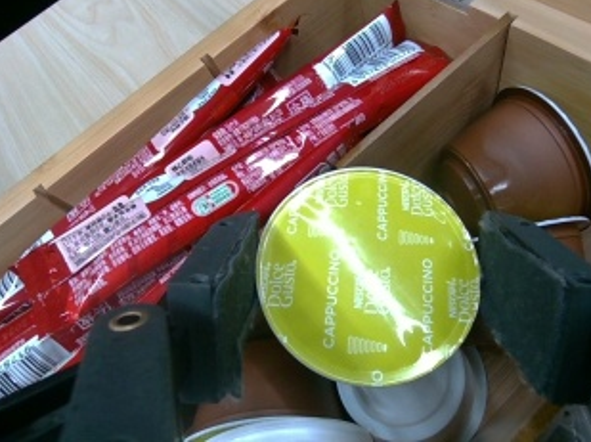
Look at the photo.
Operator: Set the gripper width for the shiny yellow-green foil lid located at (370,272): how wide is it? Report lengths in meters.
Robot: It measures about 0.05 m.
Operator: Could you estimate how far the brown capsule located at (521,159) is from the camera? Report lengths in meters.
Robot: Looks like 0.12 m.
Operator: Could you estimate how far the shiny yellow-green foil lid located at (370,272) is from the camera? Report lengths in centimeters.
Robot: Looks like 8 cm.
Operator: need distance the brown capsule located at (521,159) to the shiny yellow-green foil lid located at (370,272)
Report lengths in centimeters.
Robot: About 6 cm apart.
